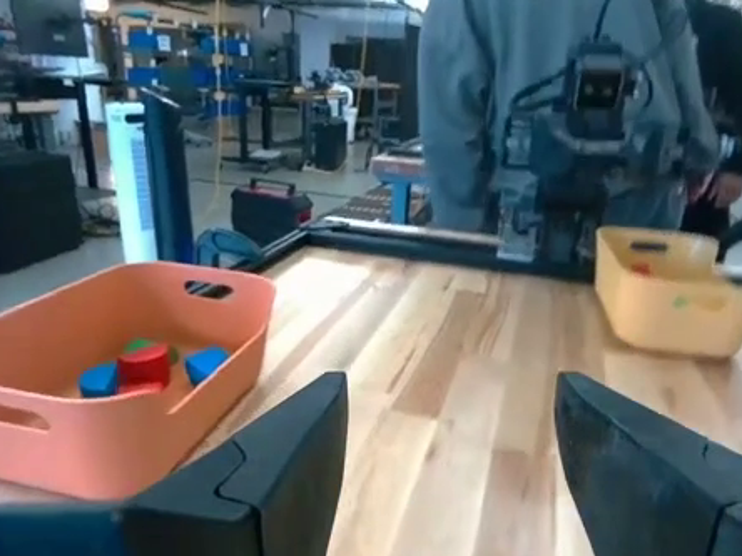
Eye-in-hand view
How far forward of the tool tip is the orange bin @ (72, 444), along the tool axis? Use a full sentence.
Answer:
The approach-axis offset between the TCP and the orange bin @ (72, 444) is 14.5 centimetres.
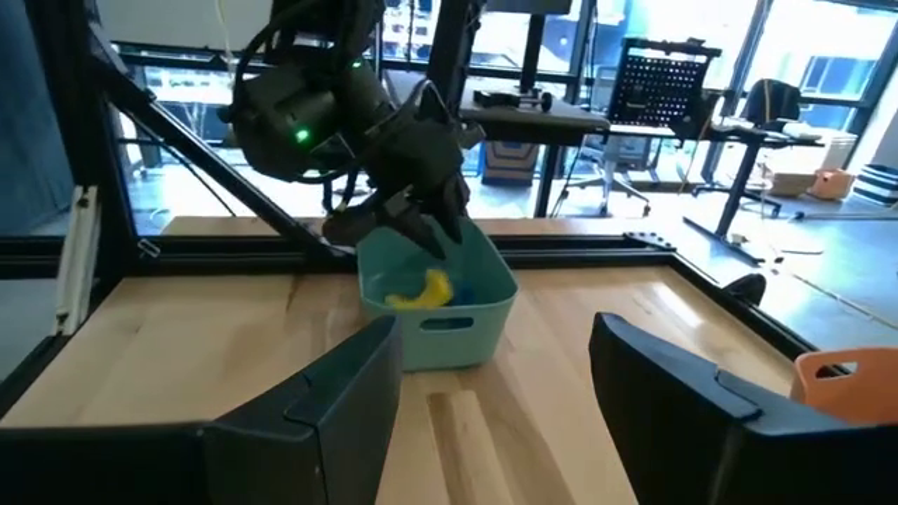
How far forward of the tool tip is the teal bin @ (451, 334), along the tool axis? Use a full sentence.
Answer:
The approach-axis offset between the TCP and the teal bin @ (451, 334) is 25.6 centimetres.
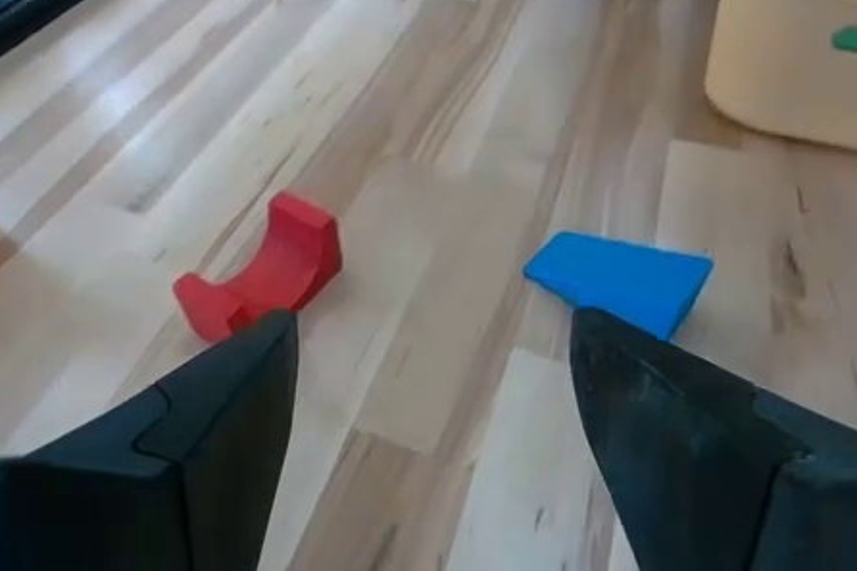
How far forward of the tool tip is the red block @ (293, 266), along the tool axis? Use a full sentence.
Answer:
The approach-axis offset between the TCP and the red block @ (293, 266) is 13.3 centimetres.
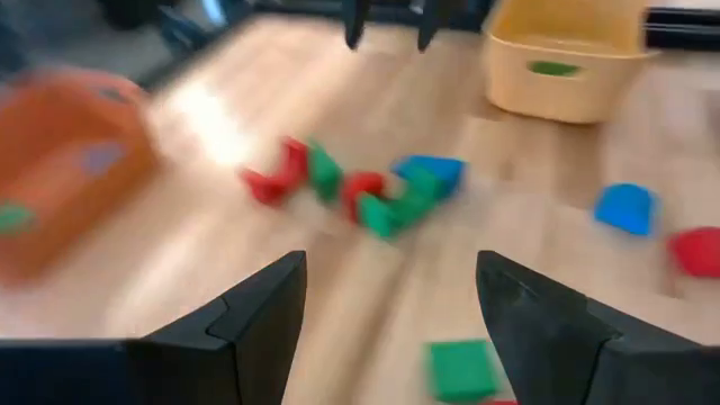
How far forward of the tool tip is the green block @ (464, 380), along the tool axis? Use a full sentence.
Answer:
The approach-axis offset between the TCP and the green block @ (464, 380) is 5.7 centimetres.
